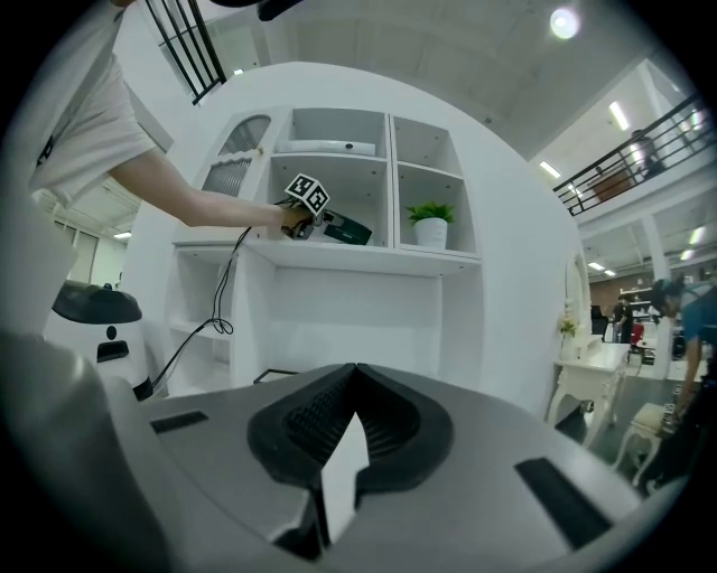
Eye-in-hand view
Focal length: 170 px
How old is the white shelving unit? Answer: Can't tell from the photo.
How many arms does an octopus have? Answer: An octopus has eight arms.
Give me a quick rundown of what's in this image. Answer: A fisheye gripper view of a bright indoor space, with someone reaching from the left to a white shelving unit while holding a device with black-and-white markers on it.
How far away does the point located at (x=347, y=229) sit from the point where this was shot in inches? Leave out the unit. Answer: 20.5
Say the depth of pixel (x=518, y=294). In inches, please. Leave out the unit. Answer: 27.4
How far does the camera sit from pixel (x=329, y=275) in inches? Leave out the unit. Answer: 25.1
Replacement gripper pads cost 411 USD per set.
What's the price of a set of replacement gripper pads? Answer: A set of replacement gripper pads costs 411 USD.
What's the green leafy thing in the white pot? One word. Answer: Plant
